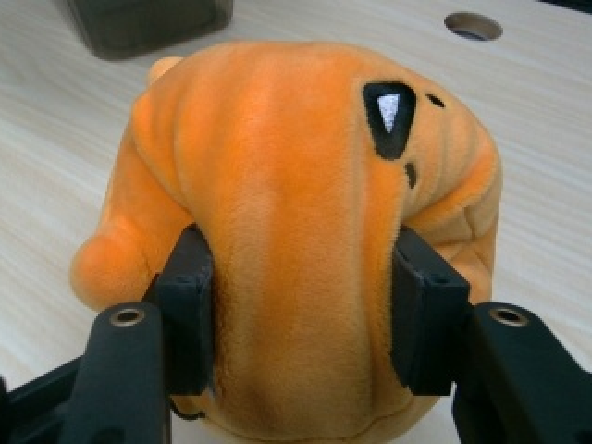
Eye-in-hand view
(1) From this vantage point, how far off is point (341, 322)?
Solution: 7.9 centimeters
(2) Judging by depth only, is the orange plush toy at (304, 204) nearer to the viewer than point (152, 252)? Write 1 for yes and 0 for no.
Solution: 1
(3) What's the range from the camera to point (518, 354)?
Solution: 6.2 centimeters
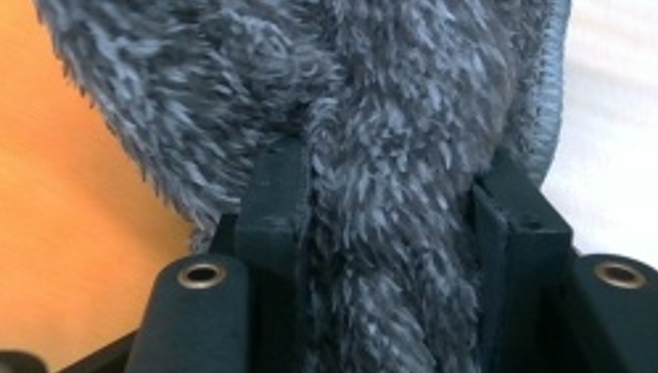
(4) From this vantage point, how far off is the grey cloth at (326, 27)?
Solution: 9.5 centimeters
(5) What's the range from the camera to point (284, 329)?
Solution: 7.5 centimeters
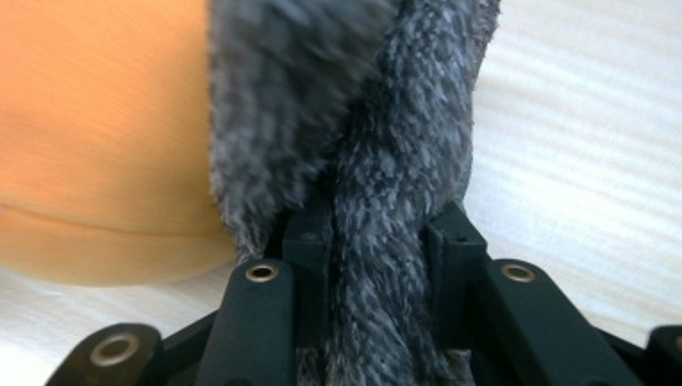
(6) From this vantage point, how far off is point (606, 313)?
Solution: 14.1 centimeters
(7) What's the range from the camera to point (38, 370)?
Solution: 12.6 centimeters
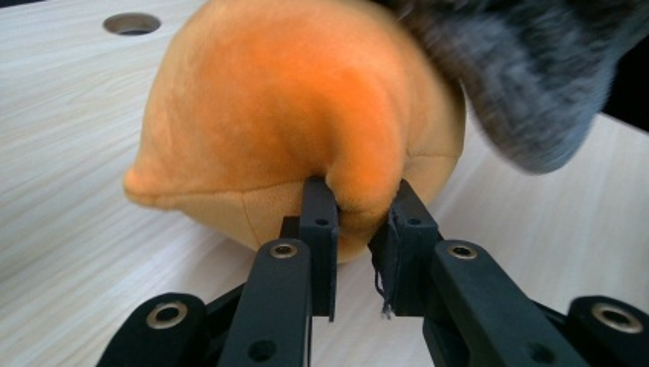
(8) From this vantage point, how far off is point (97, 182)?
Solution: 19.1 centimeters
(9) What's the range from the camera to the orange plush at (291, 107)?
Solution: 9.8 centimeters
